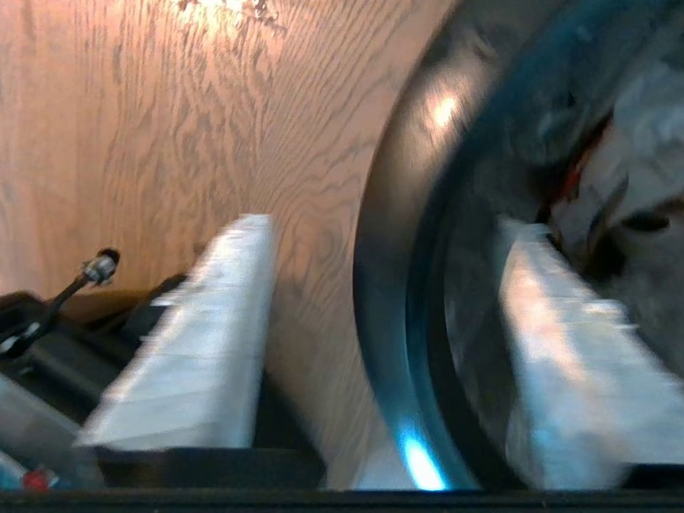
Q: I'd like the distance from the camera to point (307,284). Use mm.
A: The depth is 525 mm.
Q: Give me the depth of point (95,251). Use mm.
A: 635 mm.
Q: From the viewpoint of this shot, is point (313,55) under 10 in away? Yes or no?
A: no
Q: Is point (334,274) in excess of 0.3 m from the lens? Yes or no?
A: yes
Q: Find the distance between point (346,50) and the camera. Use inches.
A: I'd say 16.5 in.
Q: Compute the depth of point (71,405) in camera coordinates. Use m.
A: It's 0.391 m away.
